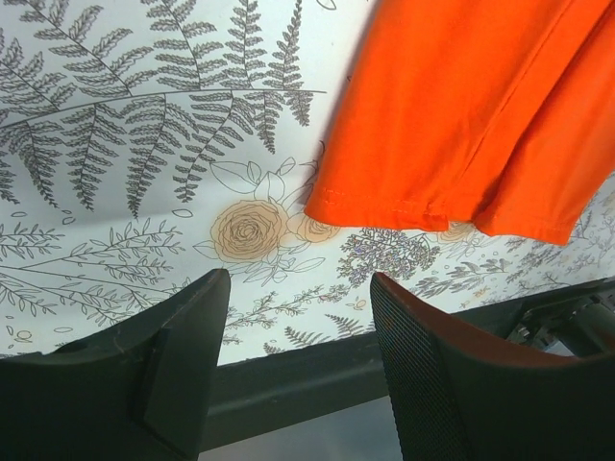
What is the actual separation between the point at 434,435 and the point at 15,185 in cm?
16.0

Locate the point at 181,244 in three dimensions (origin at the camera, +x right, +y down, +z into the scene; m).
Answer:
(-0.058, 0.005, 0.183)

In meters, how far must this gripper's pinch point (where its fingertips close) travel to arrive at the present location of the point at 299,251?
0.07

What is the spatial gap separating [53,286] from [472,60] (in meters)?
0.22

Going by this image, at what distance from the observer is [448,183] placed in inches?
8.25

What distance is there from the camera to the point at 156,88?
13.7 cm

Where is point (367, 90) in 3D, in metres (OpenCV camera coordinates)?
(0.029, -0.061, 0.159)

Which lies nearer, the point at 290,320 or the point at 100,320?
the point at 100,320

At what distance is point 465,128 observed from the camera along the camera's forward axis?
0.19 meters

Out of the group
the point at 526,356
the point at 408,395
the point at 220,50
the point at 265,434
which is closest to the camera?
the point at 526,356

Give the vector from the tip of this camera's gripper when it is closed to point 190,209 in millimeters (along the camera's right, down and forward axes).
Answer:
(-49, -29, 24)

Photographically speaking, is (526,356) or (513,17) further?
(513,17)

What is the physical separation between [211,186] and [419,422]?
0.12 m

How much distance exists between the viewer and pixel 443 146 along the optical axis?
0.645ft

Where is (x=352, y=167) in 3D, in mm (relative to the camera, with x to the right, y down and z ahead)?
(25, -31, 178)

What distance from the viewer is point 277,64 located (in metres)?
0.15

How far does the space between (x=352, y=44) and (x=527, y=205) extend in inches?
6.78

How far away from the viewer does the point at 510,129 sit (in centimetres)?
21.0

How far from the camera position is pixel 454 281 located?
301mm

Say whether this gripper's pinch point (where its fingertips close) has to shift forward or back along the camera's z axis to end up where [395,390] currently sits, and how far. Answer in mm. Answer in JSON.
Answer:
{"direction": "back", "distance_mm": 41}

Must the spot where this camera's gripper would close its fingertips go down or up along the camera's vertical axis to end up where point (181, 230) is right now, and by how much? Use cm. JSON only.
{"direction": "up", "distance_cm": 1.9}

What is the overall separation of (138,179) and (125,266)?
4.8 cm

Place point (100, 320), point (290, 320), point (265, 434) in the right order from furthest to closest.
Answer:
point (265, 434) → point (290, 320) → point (100, 320)

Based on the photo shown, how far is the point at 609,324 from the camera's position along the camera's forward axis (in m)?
0.39

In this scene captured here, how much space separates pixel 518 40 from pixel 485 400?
179 mm

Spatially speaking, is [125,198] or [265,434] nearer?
[125,198]

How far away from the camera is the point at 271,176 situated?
0.18 meters
